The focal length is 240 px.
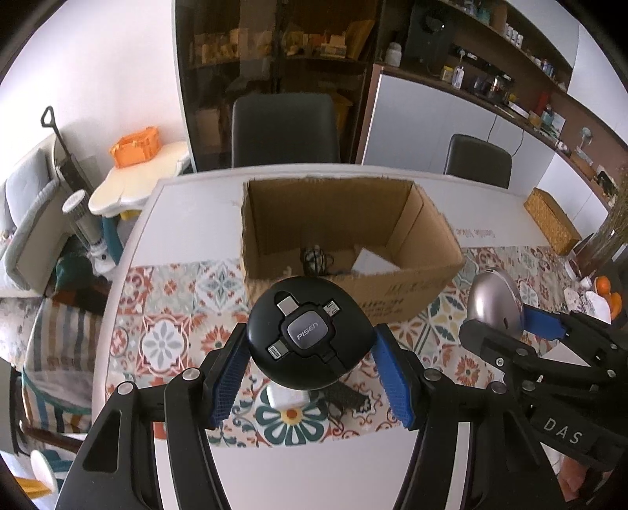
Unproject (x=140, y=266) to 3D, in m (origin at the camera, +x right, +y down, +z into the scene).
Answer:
(-0.318, -0.001, 0.368)

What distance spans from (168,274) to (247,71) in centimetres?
98.3

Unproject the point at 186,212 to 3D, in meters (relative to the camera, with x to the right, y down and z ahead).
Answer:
(-0.268, -0.117, 0.458)

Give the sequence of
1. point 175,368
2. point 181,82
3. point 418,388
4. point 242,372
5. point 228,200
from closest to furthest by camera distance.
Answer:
1. point 418,388
2. point 242,372
3. point 175,368
4. point 228,200
5. point 181,82

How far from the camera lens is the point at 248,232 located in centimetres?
24.7

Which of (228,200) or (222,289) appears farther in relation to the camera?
(228,200)

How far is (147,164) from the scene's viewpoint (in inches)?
40.59

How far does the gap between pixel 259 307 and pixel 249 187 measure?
0.209 metres

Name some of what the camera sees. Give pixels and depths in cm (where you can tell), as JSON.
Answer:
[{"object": "orange crate", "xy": [135, 144], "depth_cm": 94.1}, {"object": "silver gadget", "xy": [494, 306], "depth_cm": 11.2}, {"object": "white table", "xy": [298, 471], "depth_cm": 21.4}, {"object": "open cardboard box", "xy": [415, 290], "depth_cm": 24.8}, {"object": "white charger", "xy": [284, 397], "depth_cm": 23.2}, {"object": "wicker box", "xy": [552, 219]}]

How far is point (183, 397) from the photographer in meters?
0.060

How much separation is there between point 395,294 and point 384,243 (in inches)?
7.14

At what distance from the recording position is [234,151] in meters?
0.761

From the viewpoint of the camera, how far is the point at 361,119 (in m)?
0.995

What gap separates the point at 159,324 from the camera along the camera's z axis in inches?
12.20

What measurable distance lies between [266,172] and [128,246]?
36.6cm

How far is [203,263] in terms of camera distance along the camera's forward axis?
0.383 metres

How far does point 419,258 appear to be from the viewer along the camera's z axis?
1.057 feet

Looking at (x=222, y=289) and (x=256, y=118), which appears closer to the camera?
(x=222, y=289)
